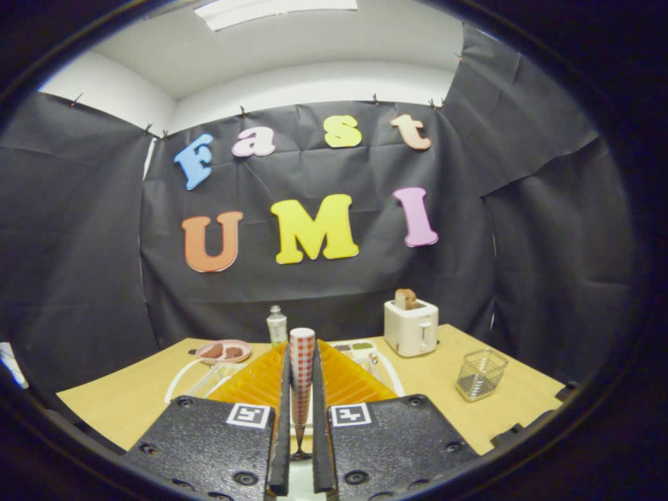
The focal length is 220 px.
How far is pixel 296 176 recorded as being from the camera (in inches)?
39.45

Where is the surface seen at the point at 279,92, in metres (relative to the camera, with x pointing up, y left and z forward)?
(1.212, 0.310, 1.092)

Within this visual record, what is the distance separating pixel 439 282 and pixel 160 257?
1380 mm

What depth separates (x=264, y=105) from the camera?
41.97 inches

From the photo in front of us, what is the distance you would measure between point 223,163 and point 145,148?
0.634 meters

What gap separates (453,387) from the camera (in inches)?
14.69

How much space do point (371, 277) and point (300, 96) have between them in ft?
4.314

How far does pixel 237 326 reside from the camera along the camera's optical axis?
0.881 metres

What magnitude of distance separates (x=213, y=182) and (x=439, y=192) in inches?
45.23

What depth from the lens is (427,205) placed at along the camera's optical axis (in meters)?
1.016

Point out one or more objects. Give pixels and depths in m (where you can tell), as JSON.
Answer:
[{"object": "worktop", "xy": [131, 397]}, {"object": "white dish rack", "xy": [200, 376]}, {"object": "white toaster", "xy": [410, 326], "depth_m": 0.604}, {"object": "small clear bottle", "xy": [275, 325]}, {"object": "pink plate", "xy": [225, 350], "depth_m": 0.695}, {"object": "wire basket", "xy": [481, 374]}]

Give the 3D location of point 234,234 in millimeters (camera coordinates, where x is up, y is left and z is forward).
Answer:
(83, 443, 939)

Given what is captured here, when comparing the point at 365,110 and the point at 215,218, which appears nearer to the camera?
the point at 215,218

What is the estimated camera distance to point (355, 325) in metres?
0.928

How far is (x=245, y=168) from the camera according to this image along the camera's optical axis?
98.6cm

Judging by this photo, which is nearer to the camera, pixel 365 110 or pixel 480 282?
pixel 480 282

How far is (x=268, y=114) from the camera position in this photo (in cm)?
104.3

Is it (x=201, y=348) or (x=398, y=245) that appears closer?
(x=201, y=348)
